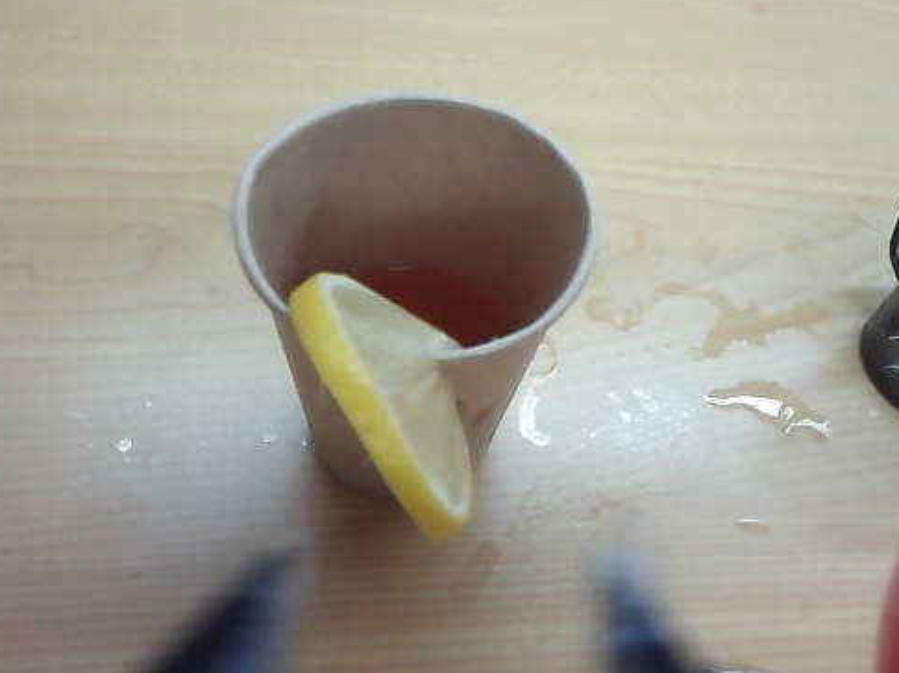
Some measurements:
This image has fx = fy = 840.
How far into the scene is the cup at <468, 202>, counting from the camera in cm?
It's 22.0 centimetres away.

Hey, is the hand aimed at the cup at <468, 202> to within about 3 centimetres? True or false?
True

